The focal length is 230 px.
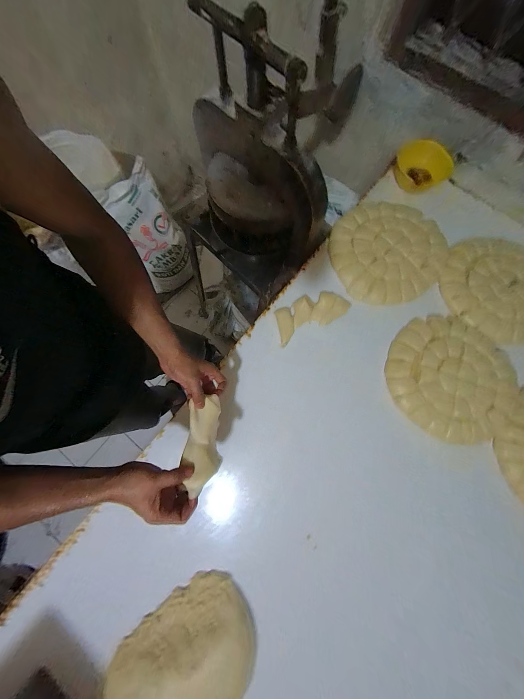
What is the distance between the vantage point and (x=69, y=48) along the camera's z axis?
2.945 feet

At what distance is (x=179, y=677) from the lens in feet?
1.46

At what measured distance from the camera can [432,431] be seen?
1.886 feet

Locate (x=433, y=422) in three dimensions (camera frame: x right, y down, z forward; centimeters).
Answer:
(42.8, 18.2, 57.6)

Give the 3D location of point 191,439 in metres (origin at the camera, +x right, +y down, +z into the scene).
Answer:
(-0.129, 0.165, 0.422)

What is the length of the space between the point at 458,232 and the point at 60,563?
1605 mm

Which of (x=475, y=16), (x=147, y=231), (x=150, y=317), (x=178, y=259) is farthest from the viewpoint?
(x=178, y=259)

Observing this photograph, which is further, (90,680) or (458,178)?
(458,178)

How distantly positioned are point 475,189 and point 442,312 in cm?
45.0

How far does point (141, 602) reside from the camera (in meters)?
0.54

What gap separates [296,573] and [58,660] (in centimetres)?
55.7

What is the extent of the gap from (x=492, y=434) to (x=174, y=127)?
2.03 m

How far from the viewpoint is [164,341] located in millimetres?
430

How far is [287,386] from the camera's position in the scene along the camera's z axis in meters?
0.63

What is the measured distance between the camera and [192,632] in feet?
1.57

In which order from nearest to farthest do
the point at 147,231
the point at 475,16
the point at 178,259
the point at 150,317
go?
the point at 150,317 → the point at 475,16 → the point at 147,231 → the point at 178,259

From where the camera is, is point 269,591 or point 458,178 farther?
point 458,178

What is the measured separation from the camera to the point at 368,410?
0.59 meters

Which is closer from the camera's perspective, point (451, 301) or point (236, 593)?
point (236, 593)

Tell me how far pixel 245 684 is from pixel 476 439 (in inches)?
27.64

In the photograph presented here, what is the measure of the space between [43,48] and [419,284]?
65.16 inches

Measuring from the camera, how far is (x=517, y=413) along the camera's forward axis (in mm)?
569

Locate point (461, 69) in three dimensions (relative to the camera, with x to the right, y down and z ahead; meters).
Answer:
(0.521, -0.729, 0.603)
